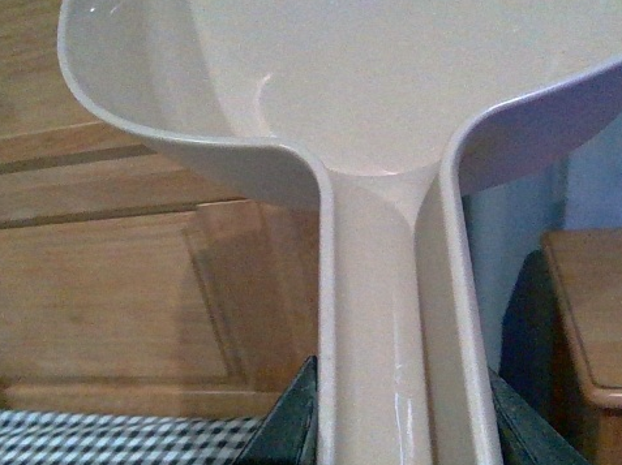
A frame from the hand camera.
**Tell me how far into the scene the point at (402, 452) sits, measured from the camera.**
3.3 in

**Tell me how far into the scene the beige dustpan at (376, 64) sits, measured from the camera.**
7.9 in

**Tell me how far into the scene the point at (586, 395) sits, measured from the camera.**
19.0 in

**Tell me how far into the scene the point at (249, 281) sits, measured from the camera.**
23.6 in

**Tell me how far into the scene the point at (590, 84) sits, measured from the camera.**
4.0 in

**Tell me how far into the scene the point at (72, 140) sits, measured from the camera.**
22.5 in

